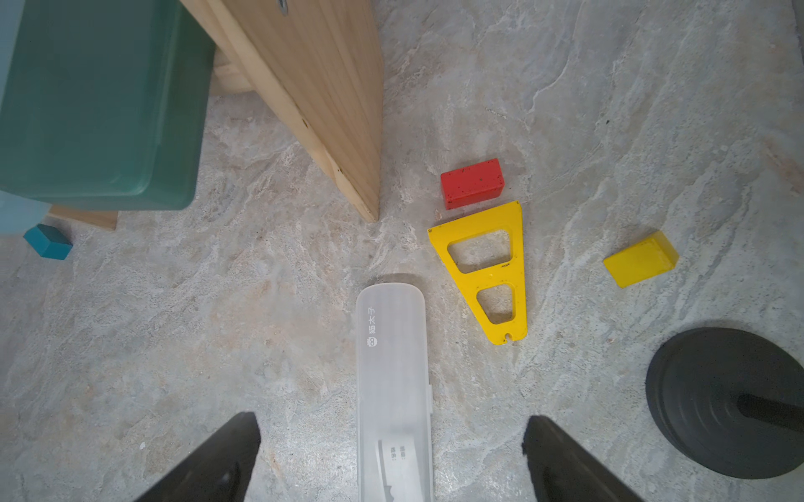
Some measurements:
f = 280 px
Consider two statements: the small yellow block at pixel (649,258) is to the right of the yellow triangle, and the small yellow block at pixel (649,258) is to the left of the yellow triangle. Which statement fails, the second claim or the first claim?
The second claim.

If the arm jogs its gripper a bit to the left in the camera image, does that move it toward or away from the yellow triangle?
Away from.

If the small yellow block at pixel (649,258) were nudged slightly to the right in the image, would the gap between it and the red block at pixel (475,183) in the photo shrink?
No.

